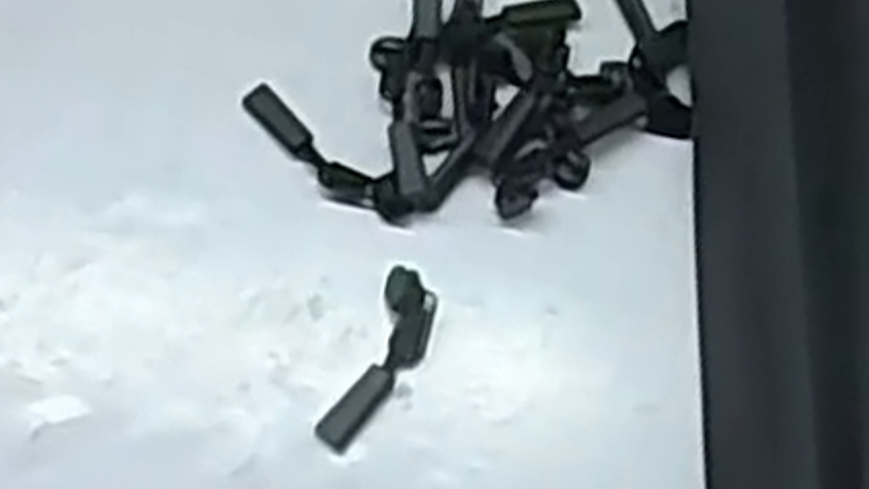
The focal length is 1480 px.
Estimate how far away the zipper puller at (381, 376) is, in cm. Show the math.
Opposite edges: (419, 274), (332, 454)
Actual span: about 5.5 cm
Span in pixels = sqrt((419 - 332)^2 + (454 - 274)^2) = 200 px
Distance = focal length * actual span / span in pixels = 1480 * 5.5 / 200 = 40.7 cm
